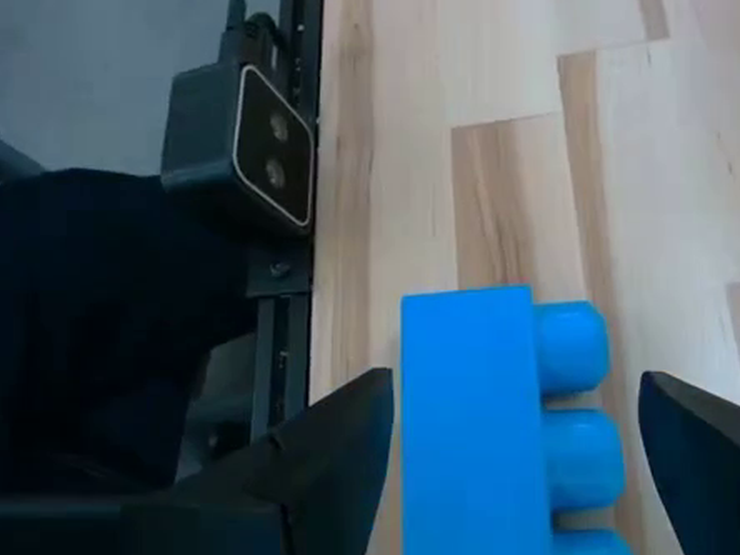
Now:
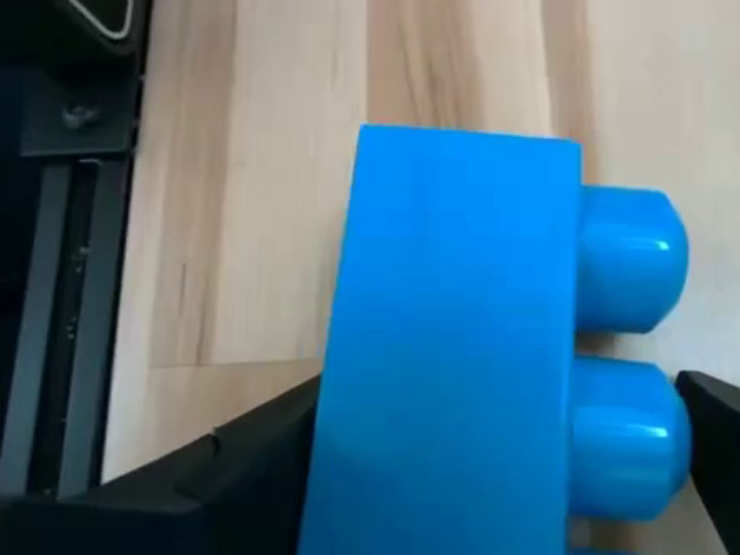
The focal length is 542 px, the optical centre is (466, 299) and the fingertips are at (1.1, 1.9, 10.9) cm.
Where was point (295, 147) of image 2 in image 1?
[413, 279]
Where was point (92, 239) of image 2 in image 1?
[288, 346]
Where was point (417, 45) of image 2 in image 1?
[488, 207]
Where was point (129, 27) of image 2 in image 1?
[309, 217]
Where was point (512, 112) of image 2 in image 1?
[554, 249]
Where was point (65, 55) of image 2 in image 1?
[270, 234]
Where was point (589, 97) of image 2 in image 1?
[607, 236]
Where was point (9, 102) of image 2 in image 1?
[240, 264]
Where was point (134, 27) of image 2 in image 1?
[311, 216]
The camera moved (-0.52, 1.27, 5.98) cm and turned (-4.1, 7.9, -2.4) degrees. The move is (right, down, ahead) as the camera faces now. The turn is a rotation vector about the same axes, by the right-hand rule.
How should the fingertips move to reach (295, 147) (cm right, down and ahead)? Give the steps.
Match in image 1: (413, 279)
Lens distortion: small
Without the rotation = (413, 279) rotated by (4.1, -7.9, 2.4) degrees = (337, 235)
Disparity in y = 235 - 147 = 88 px
Pixels from centre = 235 - 299 = -64 px
Depth = (focal length * move down - pixels from centre * move ahead) / disparity = (542 * 1.27 - (-64) * 5.98) / 88 = (688.34 - (-382.72)) / 88 = 1071.06 / 88 = 12.2 cm
Right of the camera = (x - centre x) * depth / focal length = (295 - 466) * 12.2 / 542 = -3.8 cm
Down from the camera = (y - centre y) * depth / focal length = (147 - 299) * 12.2 / 542 = -3.4 cm
From the fingertips = (right, down, depth) - fingertips = (-3.8, -3.4, 12.2) - (1.1, 1.9, 10.9) = (-4.9, -5.3, 1.3) cm
Between the fingers? no
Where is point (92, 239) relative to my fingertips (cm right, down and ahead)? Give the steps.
Match in image 1: (288, 346)
Lens distortion: small
Without the rotation = (288, 346) rotated by (4.1, -7.9, 2.4) degrees = (200, 299)
Disparity in x = 200 - 92 = 108 px
Pixels from centre = 200 - 466 = -266 px
Depth = (focal length * move right - pixels from centre * move ahead) / disparity = (542 * (-0.52) - (-266) * 5.98) / 108 = (-281.84 - (-1590.68)) / 108 = 1308.84 / 108 = 12.1 cm
Right of the camera ~ -8.5 cm
Down from the camera ~ -1.4 cm
From the fingertips = (right, down, depth) - fingertips = (-8.5, -1.4, 12.1) - (1.1, 1.9, 10.9) = (-9.6, -3.3, 1.2) cm
Between the fingers? no
